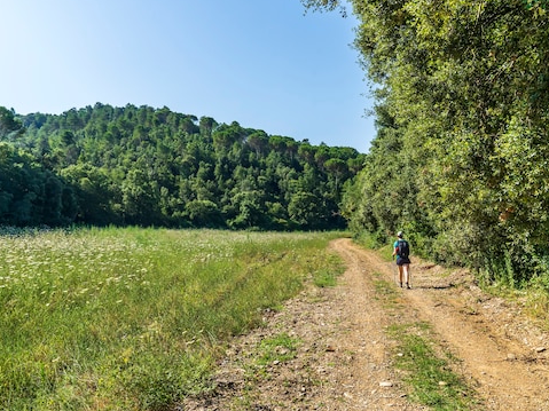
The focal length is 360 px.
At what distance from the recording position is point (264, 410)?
546 centimetres

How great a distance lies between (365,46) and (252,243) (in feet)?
51.0

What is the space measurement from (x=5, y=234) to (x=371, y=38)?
73.8 ft

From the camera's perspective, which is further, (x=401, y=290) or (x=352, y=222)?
(x=352, y=222)

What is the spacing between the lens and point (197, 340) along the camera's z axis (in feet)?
25.8

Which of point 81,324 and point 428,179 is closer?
point 81,324

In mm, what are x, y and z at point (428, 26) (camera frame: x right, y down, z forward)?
(3429, -4008, 8084)

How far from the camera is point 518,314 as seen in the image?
33.6 feet

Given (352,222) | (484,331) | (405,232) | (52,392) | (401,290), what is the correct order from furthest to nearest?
(352,222) > (405,232) > (401,290) > (484,331) > (52,392)

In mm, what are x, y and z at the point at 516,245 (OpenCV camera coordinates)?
(7609, 1253, 11707)

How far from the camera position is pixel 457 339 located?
8792mm

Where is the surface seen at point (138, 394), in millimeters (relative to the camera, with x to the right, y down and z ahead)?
(-1988, 2744, 5272)

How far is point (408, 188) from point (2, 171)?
53.0 meters

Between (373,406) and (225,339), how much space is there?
3.84 metres

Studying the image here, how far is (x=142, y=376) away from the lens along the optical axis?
18.4ft

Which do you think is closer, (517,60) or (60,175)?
(517,60)

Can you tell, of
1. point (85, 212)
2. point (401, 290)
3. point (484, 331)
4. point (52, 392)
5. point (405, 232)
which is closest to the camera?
point (52, 392)

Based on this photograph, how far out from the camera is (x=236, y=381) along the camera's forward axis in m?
6.34

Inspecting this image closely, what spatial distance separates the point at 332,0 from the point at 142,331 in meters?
13.7

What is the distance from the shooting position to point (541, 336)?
8.59 m

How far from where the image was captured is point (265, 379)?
6491 mm

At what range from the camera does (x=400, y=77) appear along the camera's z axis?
1235cm

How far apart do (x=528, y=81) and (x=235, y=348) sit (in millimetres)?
8429
